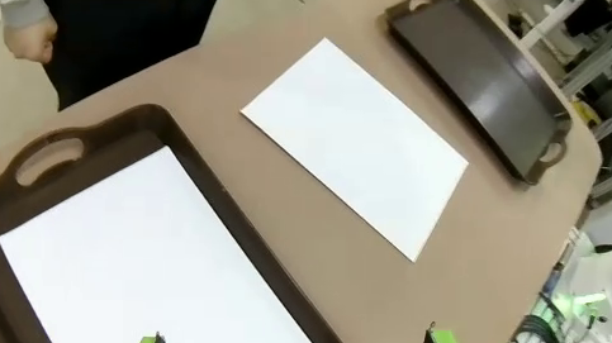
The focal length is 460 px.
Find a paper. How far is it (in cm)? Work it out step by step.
Location: (326, 110)
Endpoints: (284, 74), (441, 212)
Size in pixels = √((441 - 284)² + (212 - 74)²) = 209 px
Real size ≈ 29.7 cm
Depth = focal length · real size / size in pixels = 460 · 29.7 / 209 = 65.4 cm
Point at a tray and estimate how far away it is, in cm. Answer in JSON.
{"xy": [446, 33], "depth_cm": 79.7}
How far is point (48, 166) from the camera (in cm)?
45.4
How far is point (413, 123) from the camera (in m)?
0.674
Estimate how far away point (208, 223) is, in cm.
50.0
